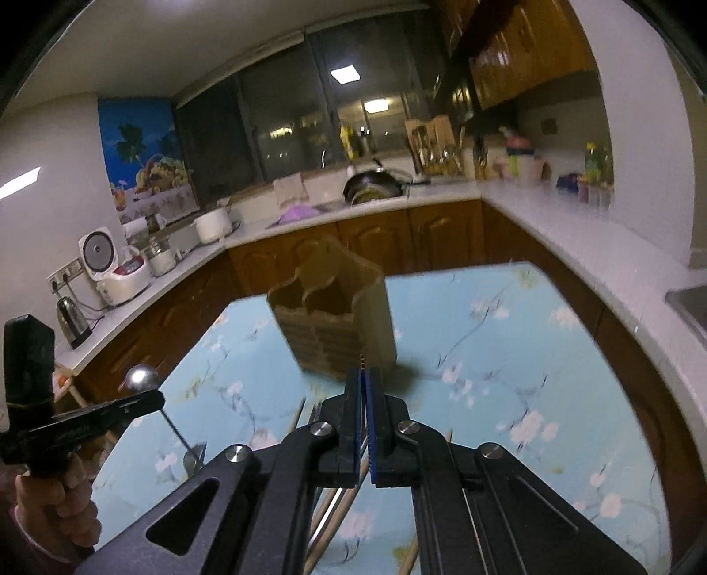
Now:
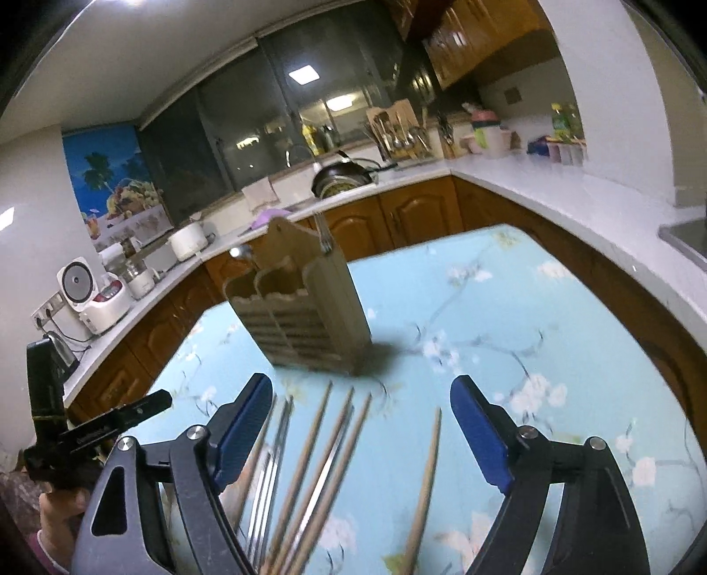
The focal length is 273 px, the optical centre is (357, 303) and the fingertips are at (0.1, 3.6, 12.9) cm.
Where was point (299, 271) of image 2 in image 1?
[344, 294]
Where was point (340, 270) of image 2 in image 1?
[381, 298]
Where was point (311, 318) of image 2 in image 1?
[351, 339]
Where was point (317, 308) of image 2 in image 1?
[359, 332]
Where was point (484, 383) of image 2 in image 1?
[490, 413]
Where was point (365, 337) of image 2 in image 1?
[392, 358]
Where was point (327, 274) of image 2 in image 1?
[371, 302]
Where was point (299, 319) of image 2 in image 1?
[339, 338]
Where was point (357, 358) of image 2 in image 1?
[384, 376]
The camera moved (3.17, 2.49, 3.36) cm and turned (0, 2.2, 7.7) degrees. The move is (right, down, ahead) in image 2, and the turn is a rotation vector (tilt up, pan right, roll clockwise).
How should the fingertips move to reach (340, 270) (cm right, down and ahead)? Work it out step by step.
Match in image 1: (381, 298)
Lens distortion: small
Corrected for the turn = (381, 298) rotated by (0, -2.2, -7.7) degrees = (370, 296)
Parallax in x = 370 − 340 = 30 px
Pixels from centre = 370 − 357 = 13 px
Depth = (focal length × move right − pixels from centre × move ahead) / parallax = (273 × 3.17 − 13 × 3.36) / 30 = (865.41 − 43.68) / 30 = 821.73 / 30 = 27.4 cm
Right of the camera = (x − centre x) × depth / focal length = (340 − 357) × 27.4 / 273 = -1.7 cm
Down from the camera = (y − centre y) × depth / focal length = (270 − 303) × 27.4 / 273 = -3.3 cm
Offset = (right, down, depth) − fingertips = (-1.7, -3.3, 27.4) − (0.1, 3.6, 12.9) = (-1.8, -6.9, 14.5) cm
Between the fingers? no
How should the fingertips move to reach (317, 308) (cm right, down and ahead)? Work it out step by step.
Match in image 1: (359, 332)
Lens distortion: small
Corrected for the turn = (359, 332) rotated by (0, -2.2, -7.7) degrees = (352, 332)
Parallax in x = 352 − 317 = 35 px
Pixels from centre = 352 − 357 = -5 px
Depth = (focal length × move right − pixels from centre × move ahead) / parallax = (273 × 3.17 − (-5) × 3.36) / 35 = (865.41 − (-16.8)) / 35 = 882.21 / 35 = 25.2 cm
Right of the camera = (x − centre x) × depth / focal length = (317 − 357) × 25.2 / 273 = -3.7 cm
Down from the camera = (y − centre y) × depth / focal length = (308 − 303) × 25.2 / 273 = 0.5 cm
Offset = (right, down, depth) − fingertips = (-3.7, 0.5, 25.2) − (0.1, 3.6, 12.9) = (-3.8, -3.1, 12.3) cm
Between the fingers? no
